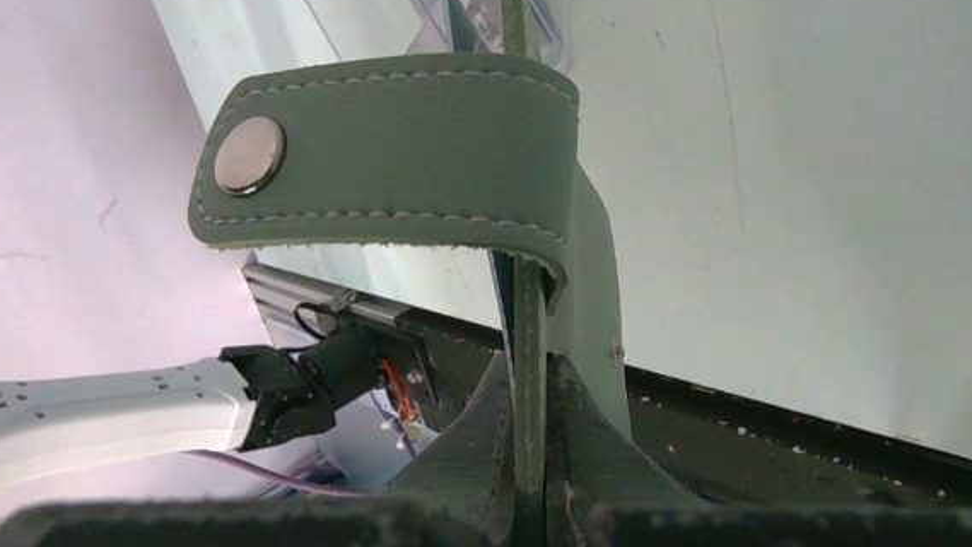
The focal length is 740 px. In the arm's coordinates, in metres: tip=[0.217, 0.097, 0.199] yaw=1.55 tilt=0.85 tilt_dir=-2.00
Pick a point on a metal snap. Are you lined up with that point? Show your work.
Metal snap: pixel (250, 154)
Where the gripper would land, going straight down: (919, 123)
Error right in the picture ≈ -0.001 m
Error up in the picture ≈ 0.059 m, after correcting for the viewing angle (in raw pixels, the point is below the landing spot)
Picture right, in the arm's axes = (cos(yaw), sin(yaw)) = (cos(1.55), sin(1.55)) = (0.021, 1.000)
Picture up, in the arm's axes = (-sin(yaw), cos(yaw)) = (-1.000, 0.021)
Move = error right · picture right + error up · picture up = -0.001 · (0.021, 1.000) + 0.059 · (-1.000, 0.021) = (-0.059, 0.000) m
Goal = tip + move = (0.217, 0.097) + (-0.059, 0.000) = (0.158, 0.097) m
Length of the move = √((-0.059)² + 0.000²) = 0.059 m
Lined up (within 0.02 m)? 0.059 ≥ 0.02, so no
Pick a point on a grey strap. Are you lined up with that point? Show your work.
Grey strap: pixel (390, 173)
Where the gripper would land, going straight down: (919, 123)
Error right in the picture ≈ 0.014 m, after correcting for the viewing angle (in raw pixels, the point is left of the landing spot)
Error up in the picture ≈ 0.058 m, after correcting for the viewing angle (in raw pixels, the point is below the landing spot)
Picture right, in the arm's axes = (cos(yaw), sin(yaw)) = (cos(1.55), sin(1.55)) = (0.021, 1.000)
Picture up, in the arm's axes = (-sin(yaw), cos(yaw)) = (-1.000, 0.021)
Move = error right · picture right + error up · picture up = 0.014 · (0.021, 1.000) + 0.058 · (-1.000, 0.021) = (-0.058, 0.015) m
Goal = tip + move = (0.217, 0.097) + (-0.058, 0.015) = (0.159, 0.112) m
Length of the move = √((-0.058)² + 0.015²) = 0.060 m
Lined up (within 0.02 m)? 0.060 ≥ 0.02, so no
